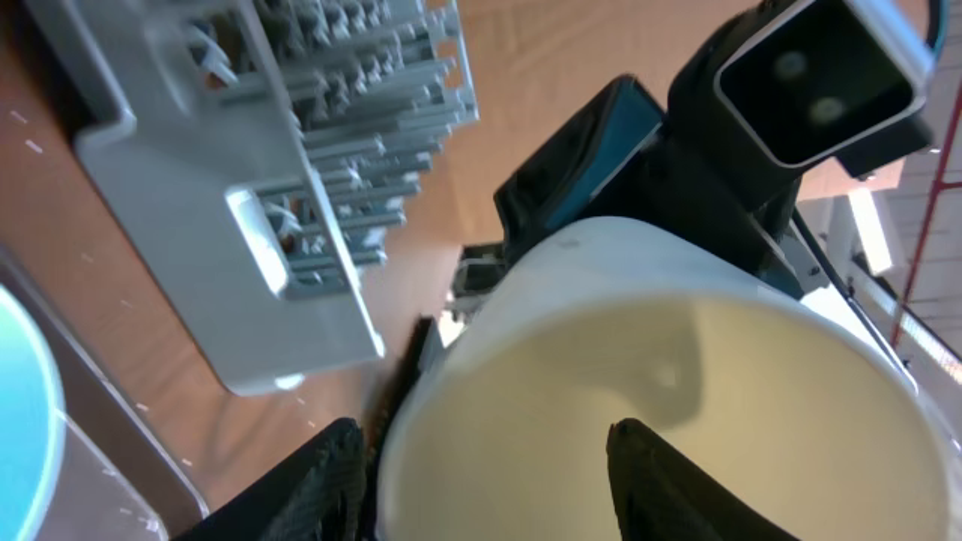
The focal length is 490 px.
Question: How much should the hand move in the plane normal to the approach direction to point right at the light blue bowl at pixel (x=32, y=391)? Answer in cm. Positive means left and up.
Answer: 13.5, -2.4

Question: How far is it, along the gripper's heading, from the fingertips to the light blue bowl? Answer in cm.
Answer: 4.3

